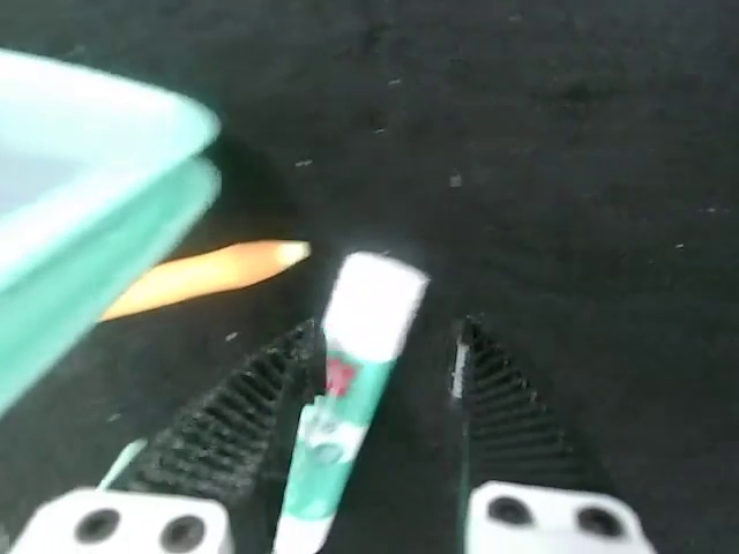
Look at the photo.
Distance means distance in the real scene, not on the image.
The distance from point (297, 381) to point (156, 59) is 9.5 centimeters.
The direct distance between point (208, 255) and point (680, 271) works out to 12.3 centimeters.
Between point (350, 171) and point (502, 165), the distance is 3.9 centimeters.
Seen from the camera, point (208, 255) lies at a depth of 14.6 centimeters.
